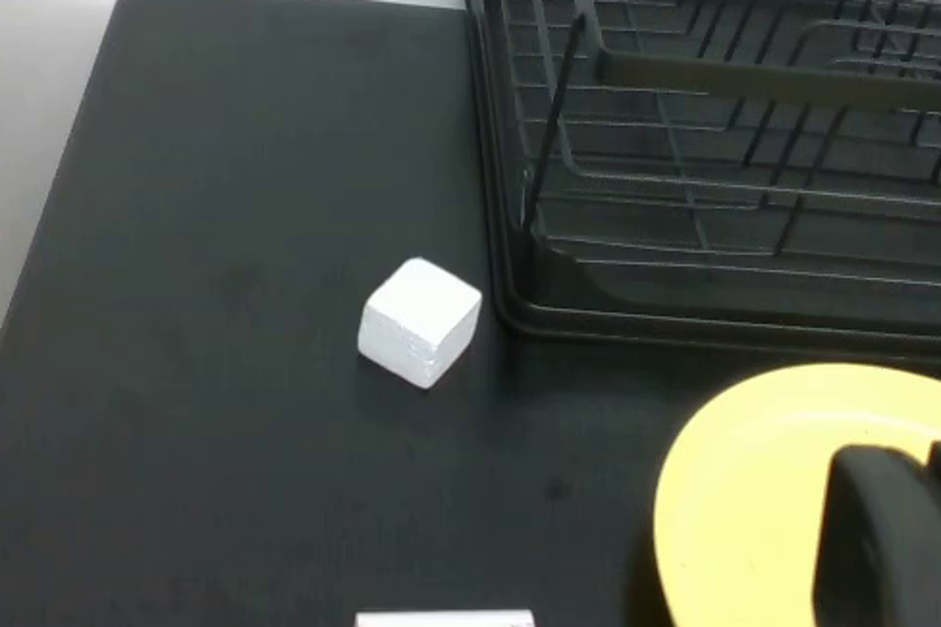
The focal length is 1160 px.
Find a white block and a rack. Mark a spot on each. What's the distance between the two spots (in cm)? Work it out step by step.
White block: pixel (419, 321), depth: about 43.9 cm
Rack: pixel (783, 83), depth: about 40.9 cm
Difference in the image plane: about 15.4 cm
Depth difference = 43.9 - 40.9 = 3.0 cm
Total distance = sqrt(difference in the image plane^2 + depth difference^2) = sqrt(15.4^2 + 3.0^2) = 15.7 cm
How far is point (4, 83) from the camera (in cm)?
72.2
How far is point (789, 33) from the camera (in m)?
0.708
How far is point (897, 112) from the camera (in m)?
0.655
